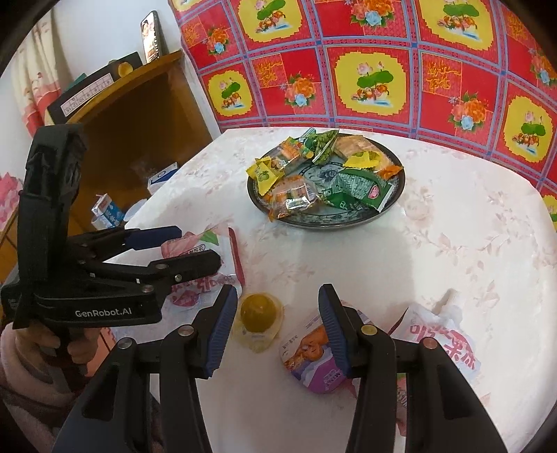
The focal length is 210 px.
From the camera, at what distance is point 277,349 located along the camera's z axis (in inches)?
5.37

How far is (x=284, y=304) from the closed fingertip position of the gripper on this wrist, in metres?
0.034

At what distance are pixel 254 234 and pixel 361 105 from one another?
277 mm

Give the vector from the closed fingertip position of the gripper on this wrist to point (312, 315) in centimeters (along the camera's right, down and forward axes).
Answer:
(2.3, 2.3, 1.9)

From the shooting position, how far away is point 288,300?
0.159 meters

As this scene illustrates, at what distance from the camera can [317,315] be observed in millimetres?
131

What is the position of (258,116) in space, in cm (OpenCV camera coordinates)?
(-4.5, -24.9, 40.6)

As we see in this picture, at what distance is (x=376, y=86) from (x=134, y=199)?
76.9 centimetres

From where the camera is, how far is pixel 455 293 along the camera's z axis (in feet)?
0.394

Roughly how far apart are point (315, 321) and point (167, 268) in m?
0.099

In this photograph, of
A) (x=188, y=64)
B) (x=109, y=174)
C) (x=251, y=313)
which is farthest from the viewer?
(x=109, y=174)

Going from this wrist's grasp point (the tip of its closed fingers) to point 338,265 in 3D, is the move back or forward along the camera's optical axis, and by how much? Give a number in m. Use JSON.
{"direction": "forward", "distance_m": 0.039}

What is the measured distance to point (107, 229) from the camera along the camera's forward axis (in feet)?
0.538

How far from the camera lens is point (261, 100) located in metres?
0.371

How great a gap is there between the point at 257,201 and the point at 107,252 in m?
0.154

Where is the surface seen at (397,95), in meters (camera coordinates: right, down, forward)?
(0.181, -0.212, 0.242)

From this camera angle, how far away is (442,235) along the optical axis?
6.14 inches

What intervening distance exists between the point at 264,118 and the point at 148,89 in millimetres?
344

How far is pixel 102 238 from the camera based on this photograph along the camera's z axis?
0.140 metres

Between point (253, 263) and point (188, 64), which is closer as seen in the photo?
point (253, 263)

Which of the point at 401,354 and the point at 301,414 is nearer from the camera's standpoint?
the point at 401,354

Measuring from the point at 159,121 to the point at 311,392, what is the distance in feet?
2.253

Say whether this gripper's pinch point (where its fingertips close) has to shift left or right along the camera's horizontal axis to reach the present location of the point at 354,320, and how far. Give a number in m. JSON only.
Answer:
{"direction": "right", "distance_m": 0.031}

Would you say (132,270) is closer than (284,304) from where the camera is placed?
Yes

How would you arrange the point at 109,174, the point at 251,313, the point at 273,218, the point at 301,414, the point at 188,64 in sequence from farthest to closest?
the point at 109,174 > the point at 188,64 > the point at 273,218 > the point at 251,313 > the point at 301,414

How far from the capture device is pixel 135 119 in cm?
50.9

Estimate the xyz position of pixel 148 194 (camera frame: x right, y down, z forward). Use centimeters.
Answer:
(-43.1, -12.7, 60.3)
